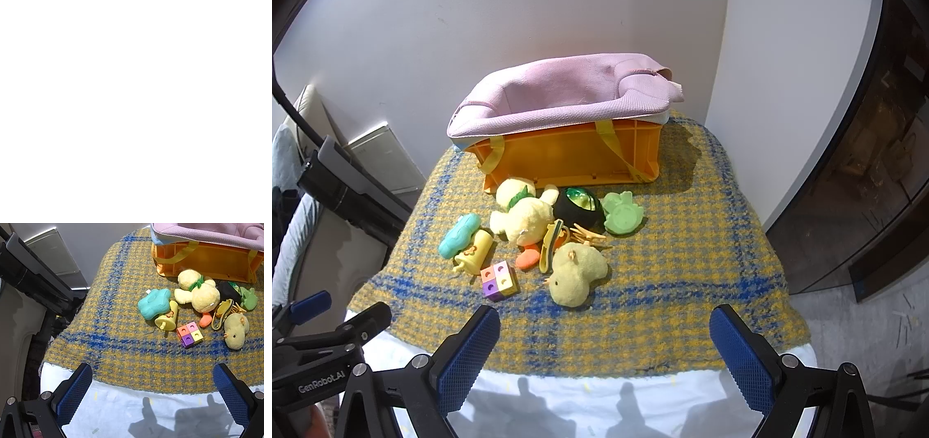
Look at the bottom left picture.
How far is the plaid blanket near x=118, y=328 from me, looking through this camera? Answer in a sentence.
From the look of it, the plaid blanket near x=118, y=328 is 31.7cm from the camera.
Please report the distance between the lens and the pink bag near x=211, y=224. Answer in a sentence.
From the look of it, the pink bag near x=211, y=224 is 26.2cm from the camera.
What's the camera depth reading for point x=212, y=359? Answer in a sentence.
Measured from the camera, point x=212, y=359 is 24.9cm away.
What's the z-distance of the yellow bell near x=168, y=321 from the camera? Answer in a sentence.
Along the camera's viewing axis, the yellow bell near x=168, y=321 is 26.5cm out.
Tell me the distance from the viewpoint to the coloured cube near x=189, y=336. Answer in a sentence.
The z-distance from the camera to the coloured cube near x=189, y=336 is 26.0cm.
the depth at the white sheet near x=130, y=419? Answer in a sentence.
The depth of the white sheet near x=130, y=419 is 24.2cm.
